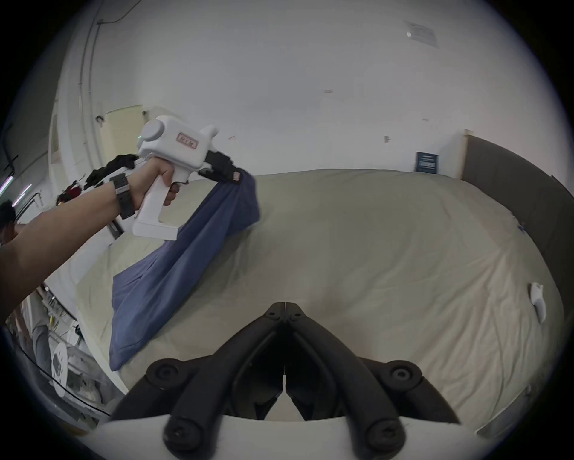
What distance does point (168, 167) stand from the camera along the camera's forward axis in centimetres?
21.7

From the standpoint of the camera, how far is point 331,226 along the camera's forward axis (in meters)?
0.464

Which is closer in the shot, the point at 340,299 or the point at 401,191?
the point at 340,299

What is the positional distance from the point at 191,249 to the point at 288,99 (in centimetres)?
95.2

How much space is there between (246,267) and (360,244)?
0.917 feet

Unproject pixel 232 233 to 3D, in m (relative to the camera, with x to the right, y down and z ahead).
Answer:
(-0.156, 0.008, 0.468)

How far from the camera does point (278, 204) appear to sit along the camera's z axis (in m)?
0.619

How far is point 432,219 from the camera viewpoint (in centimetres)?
41.5

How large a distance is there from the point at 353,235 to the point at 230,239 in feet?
1.121

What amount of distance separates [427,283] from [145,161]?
570 millimetres

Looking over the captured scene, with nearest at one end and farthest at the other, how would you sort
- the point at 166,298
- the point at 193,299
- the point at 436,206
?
1. the point at 166,298
2. the point at 193,299
3. the point at 436,206

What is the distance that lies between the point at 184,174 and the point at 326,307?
1.113 ft

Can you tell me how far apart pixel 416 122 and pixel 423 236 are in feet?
2.727

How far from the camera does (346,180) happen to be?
0.747 meters

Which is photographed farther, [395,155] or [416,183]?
[395,155]

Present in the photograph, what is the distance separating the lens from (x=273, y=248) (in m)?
0.424

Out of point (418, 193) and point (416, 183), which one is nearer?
point (418, 193)

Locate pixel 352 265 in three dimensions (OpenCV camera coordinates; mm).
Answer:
(140, 75, 343)

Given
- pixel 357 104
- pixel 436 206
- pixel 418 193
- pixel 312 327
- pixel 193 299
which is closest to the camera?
pixel 312 327

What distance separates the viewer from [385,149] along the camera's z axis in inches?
33.09

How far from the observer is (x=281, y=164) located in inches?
40.90

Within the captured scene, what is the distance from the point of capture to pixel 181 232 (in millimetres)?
297

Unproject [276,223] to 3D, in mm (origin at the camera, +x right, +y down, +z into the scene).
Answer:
(-33, -21, 514)
